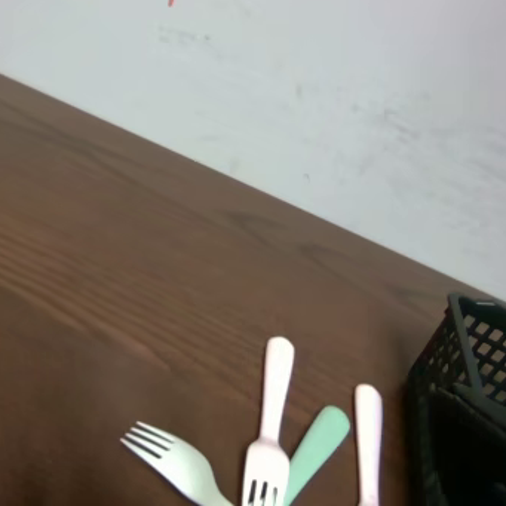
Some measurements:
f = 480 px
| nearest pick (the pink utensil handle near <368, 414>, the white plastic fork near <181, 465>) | The white plastic fork |
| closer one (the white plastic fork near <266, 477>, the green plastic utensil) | The white plastic fork |
